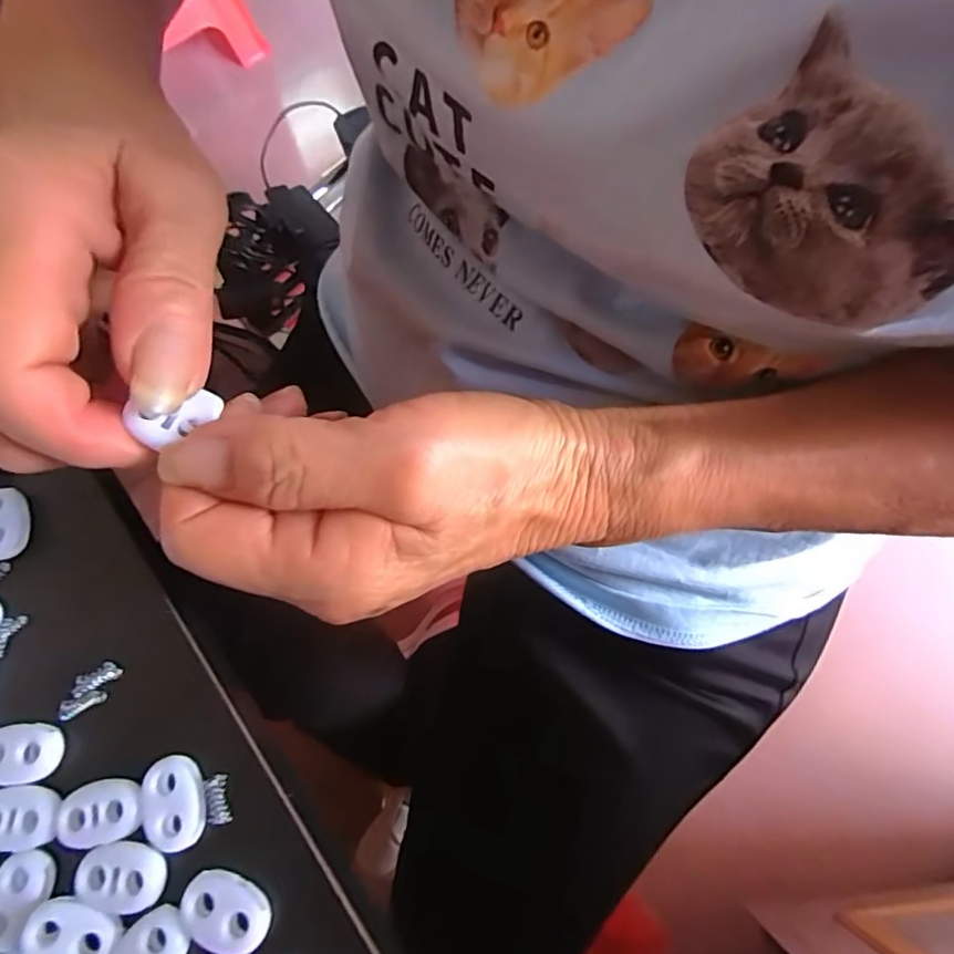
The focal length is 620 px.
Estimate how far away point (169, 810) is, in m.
0.16
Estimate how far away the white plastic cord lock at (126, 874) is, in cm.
15.9
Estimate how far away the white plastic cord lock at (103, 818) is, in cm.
16.4
